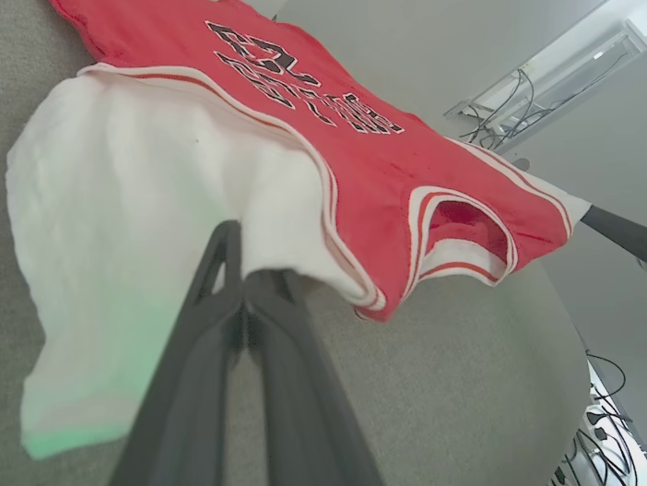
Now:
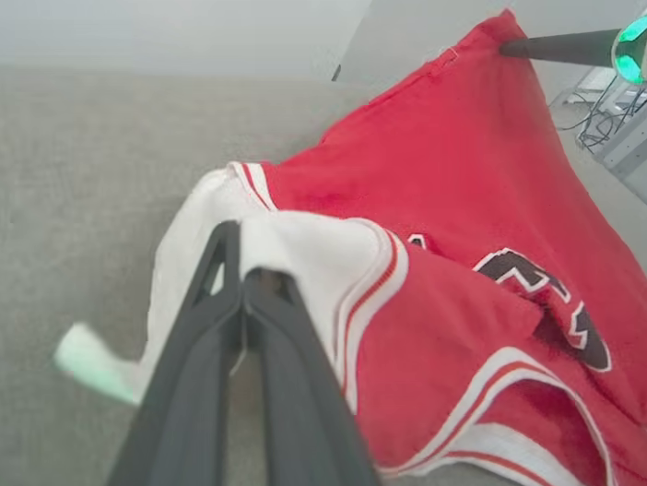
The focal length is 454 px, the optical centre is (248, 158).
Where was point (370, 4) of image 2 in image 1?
out of view
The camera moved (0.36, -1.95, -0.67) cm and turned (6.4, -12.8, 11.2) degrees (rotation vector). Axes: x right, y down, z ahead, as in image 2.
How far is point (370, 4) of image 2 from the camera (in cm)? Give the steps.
Same point in image 1: out of view, so can't triangulate
Depth by eye ≈ 71.3 cm
